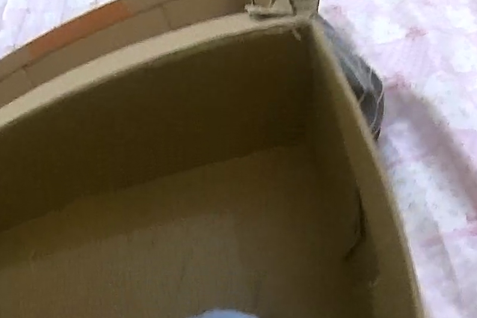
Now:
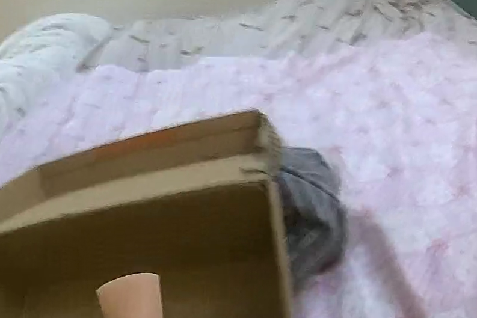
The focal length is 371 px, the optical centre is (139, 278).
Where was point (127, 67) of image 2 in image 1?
out of view
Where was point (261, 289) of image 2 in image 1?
[295, 189]
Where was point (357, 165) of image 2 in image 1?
[366, 26]
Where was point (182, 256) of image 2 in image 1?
[175, 156]
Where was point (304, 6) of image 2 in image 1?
out of view
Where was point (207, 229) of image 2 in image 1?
[210, 111]
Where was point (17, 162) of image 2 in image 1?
out of view
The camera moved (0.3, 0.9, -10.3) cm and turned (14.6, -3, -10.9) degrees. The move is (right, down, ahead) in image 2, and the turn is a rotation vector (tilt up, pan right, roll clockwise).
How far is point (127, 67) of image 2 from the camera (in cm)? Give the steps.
Same point in image 1: out of view, so can't triangulate
Estimated depth ≈ 86.1 cm
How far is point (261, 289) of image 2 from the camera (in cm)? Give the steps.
Same point in image 1: (295, 189)
Lens distortion: too large to triangulate
Estimated depth ≈ 30.6 cm
